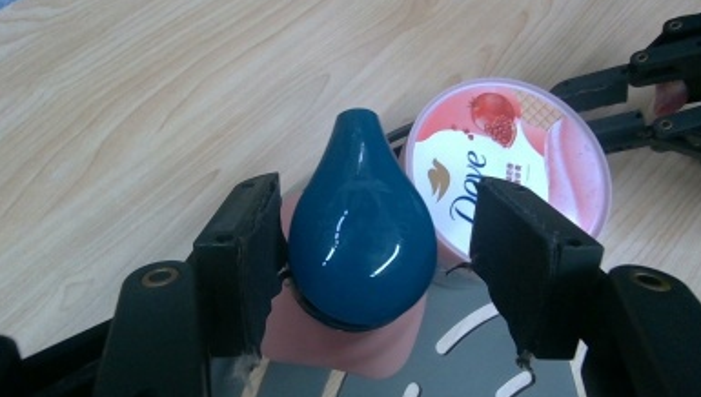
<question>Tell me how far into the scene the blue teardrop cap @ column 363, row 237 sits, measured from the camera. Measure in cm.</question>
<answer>8.9 centimetres.</answer>
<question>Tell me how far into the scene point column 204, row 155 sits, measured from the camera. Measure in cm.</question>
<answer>24.5 centimetres.</answer>
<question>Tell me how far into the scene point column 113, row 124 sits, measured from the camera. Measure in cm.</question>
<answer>24.6 centimetres.</answer>
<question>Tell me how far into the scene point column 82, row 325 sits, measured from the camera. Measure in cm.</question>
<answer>21.0 centimetres.</answer>
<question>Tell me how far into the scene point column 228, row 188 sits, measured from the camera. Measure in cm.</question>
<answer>24.0 centimetres.</answer>
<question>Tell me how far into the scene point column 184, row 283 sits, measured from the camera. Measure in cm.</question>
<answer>6.8 centimetres.</answer>
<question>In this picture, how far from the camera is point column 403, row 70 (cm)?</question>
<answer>27.6 centimetres.</answer>
